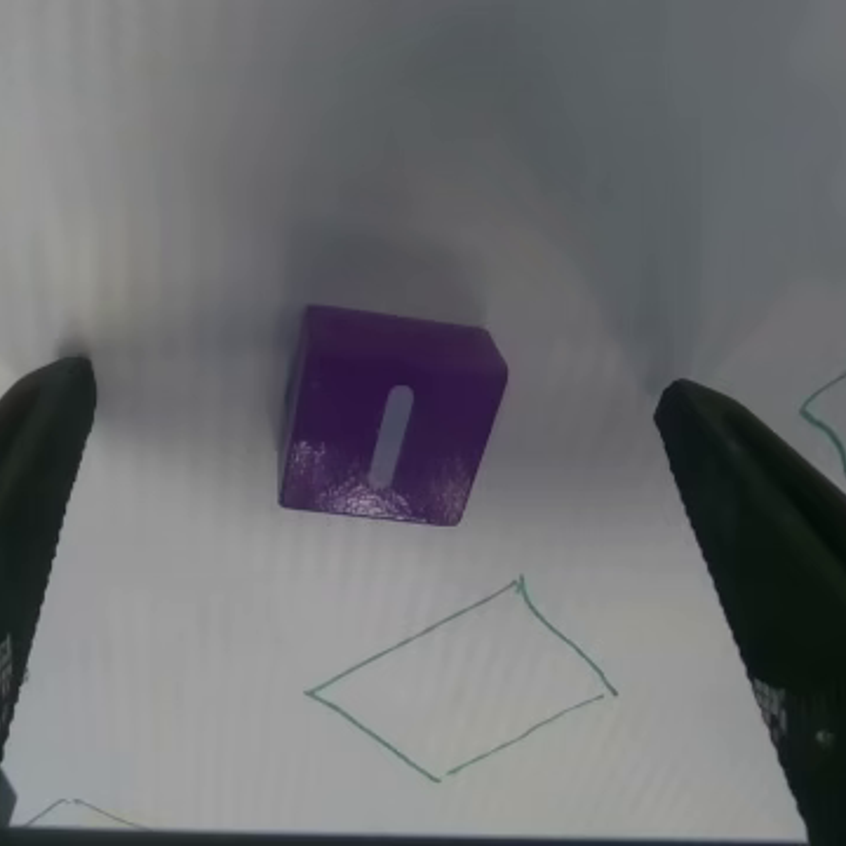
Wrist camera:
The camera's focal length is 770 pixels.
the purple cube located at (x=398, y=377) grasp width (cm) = 3
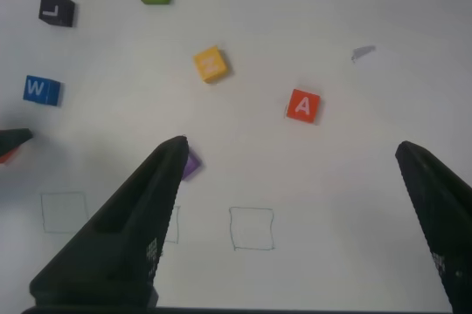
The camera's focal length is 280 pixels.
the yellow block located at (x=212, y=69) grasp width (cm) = 3
